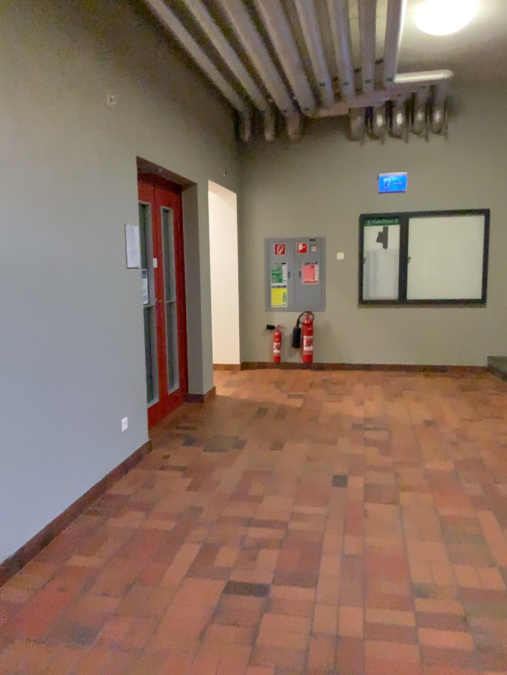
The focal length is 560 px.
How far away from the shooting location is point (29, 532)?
271 centimetres

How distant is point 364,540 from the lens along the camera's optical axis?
2.85m

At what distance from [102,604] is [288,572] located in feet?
2.70

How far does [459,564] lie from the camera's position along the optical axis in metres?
2.62

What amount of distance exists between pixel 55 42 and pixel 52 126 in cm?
46

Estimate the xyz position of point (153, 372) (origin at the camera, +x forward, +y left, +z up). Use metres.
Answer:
(4.59, 0.82, -0.34)

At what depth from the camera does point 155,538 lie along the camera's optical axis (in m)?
2.91

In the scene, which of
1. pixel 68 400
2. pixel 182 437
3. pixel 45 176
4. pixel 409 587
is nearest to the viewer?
pixel 409 587

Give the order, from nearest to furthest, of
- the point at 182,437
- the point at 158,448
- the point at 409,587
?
the point at 409,587
the point at 158,448
the point at 182,437

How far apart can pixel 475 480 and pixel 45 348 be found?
9.04 ft

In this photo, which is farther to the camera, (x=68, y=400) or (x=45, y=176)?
(x=68, y=400)

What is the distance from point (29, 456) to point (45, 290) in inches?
32.7

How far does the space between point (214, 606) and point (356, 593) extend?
61cm

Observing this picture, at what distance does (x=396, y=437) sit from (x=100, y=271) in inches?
104

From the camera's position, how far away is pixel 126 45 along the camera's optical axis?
3.79 metres

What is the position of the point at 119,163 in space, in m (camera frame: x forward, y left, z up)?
(3.71, 0.89, 1.11)

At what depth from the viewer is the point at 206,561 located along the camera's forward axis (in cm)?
267

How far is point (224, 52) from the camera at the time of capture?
4.56 m

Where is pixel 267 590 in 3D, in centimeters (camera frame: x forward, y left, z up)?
(243, -6, -114)

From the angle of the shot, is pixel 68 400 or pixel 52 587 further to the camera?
pixel 68 400

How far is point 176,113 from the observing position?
189 inches

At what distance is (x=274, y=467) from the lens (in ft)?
12.9
